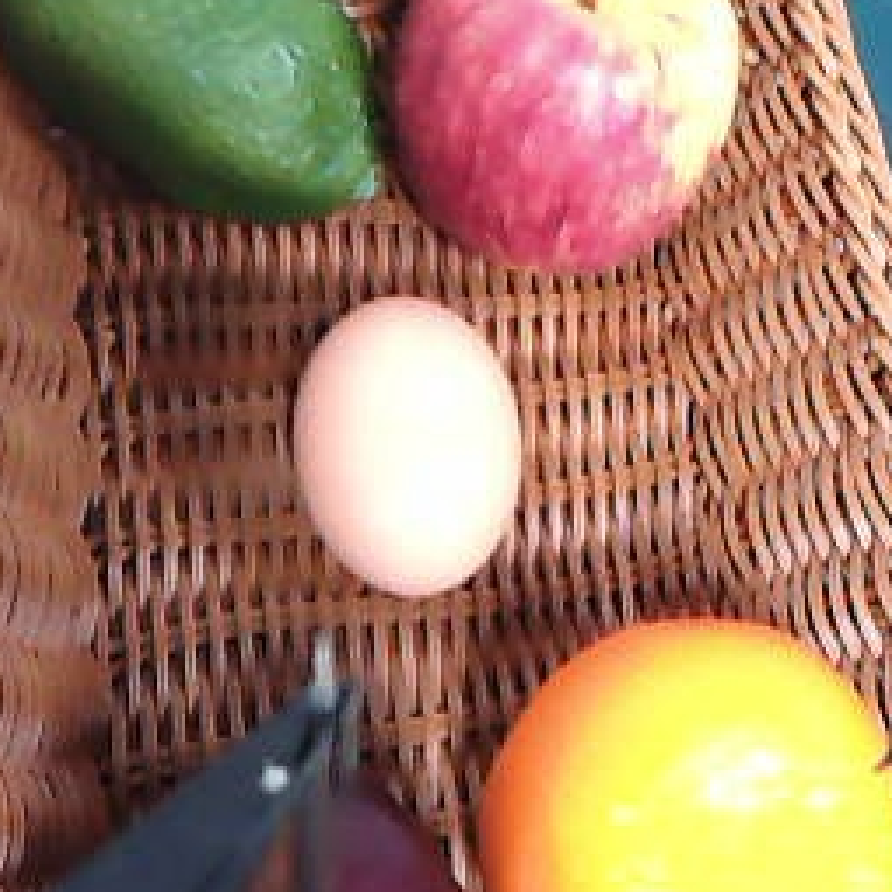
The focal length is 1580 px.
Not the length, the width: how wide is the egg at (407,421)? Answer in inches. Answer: Approximately 1.7in.
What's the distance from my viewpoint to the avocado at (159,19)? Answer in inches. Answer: Approximately 11.6in.
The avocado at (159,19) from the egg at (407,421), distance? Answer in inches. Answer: Approximately 3.5in.
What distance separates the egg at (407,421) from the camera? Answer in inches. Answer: Approximately 11.6in.
